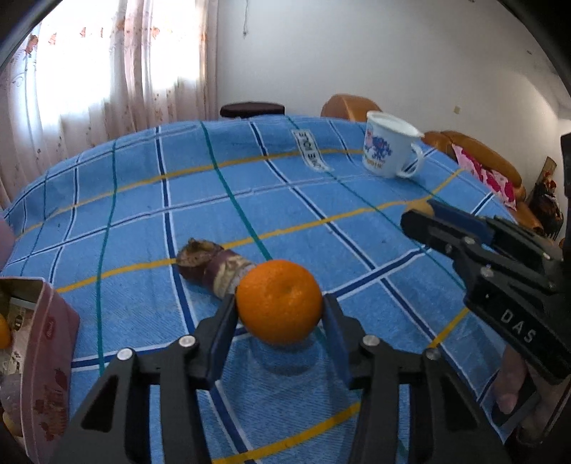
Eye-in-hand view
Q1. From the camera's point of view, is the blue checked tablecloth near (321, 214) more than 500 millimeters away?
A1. Nope

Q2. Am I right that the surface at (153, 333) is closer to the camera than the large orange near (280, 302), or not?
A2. Nope

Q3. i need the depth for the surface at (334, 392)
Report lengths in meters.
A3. 0.107 meters

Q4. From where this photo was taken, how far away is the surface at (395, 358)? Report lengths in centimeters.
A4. 6.3 centimeters

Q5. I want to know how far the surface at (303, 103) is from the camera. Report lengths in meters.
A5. 1.982 meters

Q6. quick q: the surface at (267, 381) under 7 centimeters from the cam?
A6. Nope

